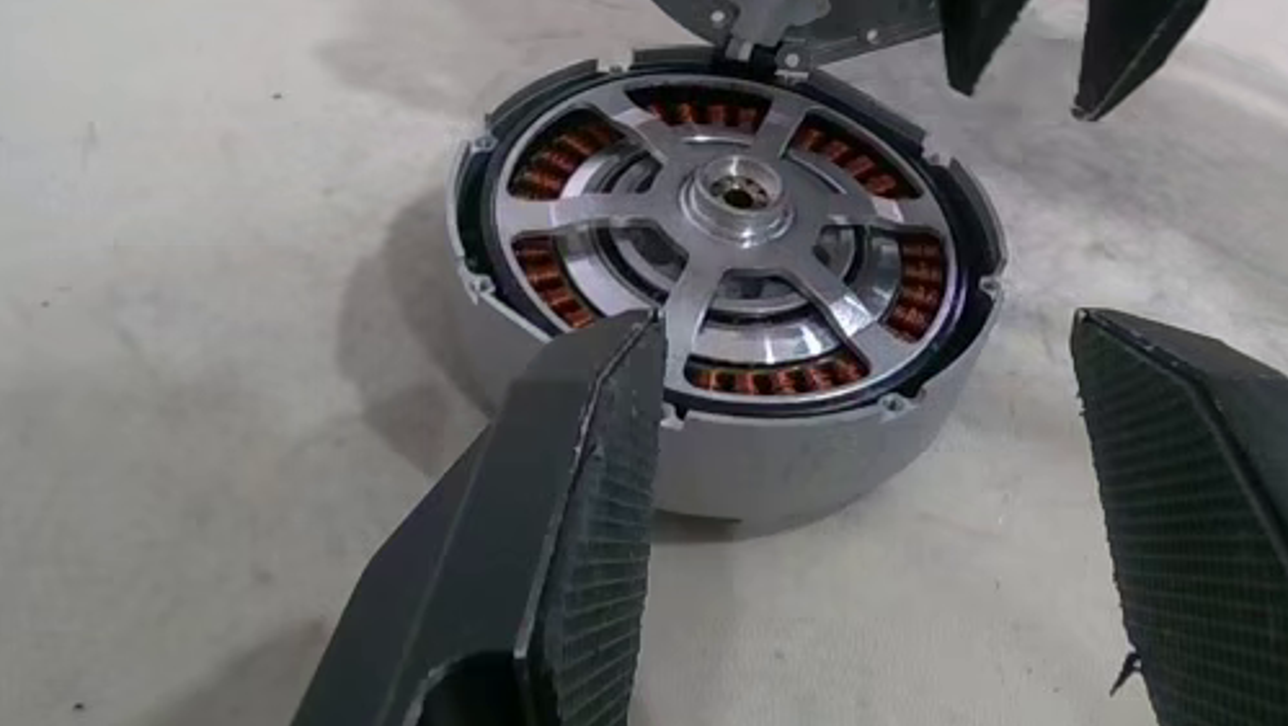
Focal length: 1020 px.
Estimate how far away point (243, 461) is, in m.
0.153
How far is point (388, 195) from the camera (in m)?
0.199
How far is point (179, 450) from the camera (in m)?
0.151
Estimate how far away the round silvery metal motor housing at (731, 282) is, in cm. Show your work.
Physical span: about 9.3 cm
Edges: (484, 131), (949, 415)
Span in pixels = sqrt((949 - 484)^2 + (415 - 131)^2) = 545 px
Distance = focal length * physical span / span in pixels = 1020 * 9.3 / 545 = 17.4 cm
